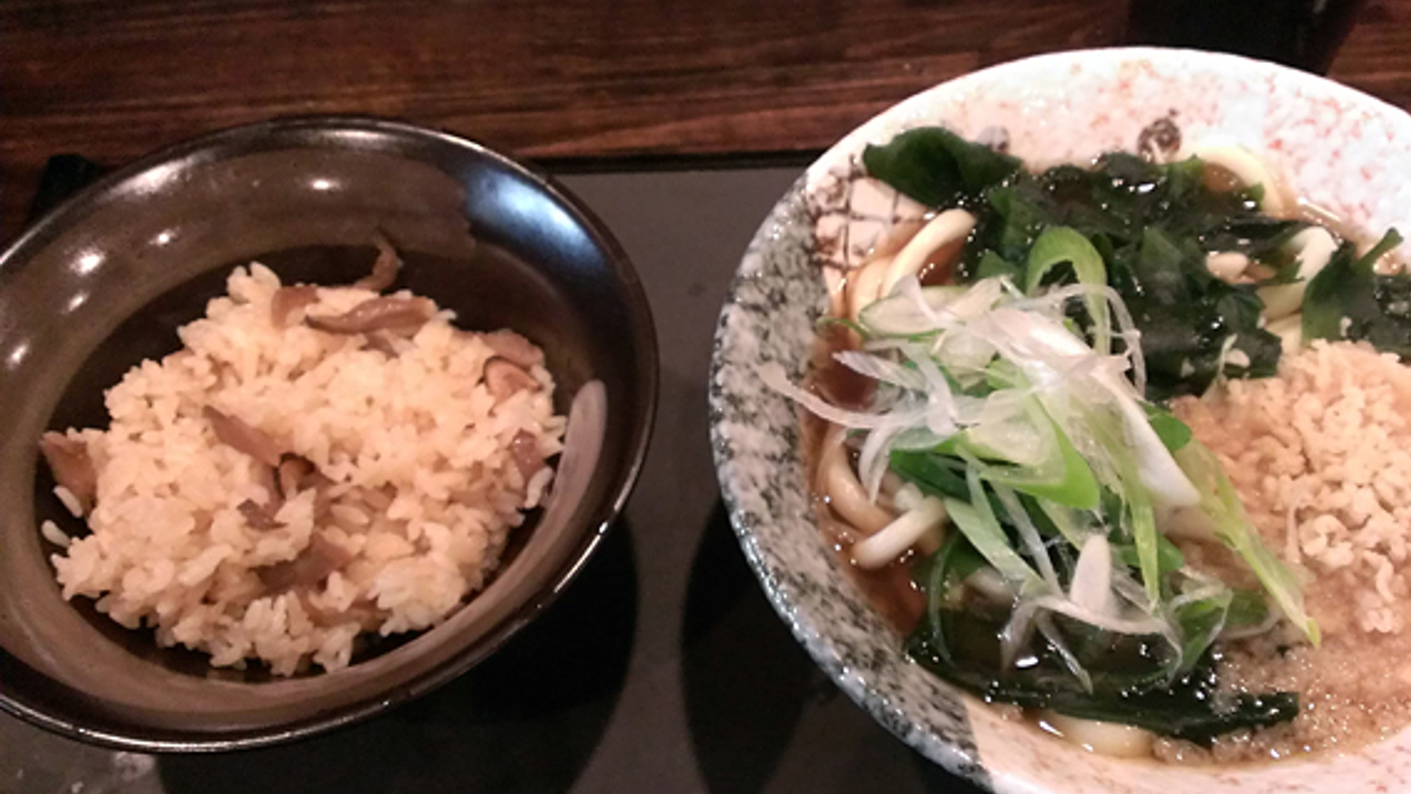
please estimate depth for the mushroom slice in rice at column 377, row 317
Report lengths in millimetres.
271 mm, roughly.
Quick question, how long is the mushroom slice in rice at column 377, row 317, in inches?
It measures roughly 0.9 in.
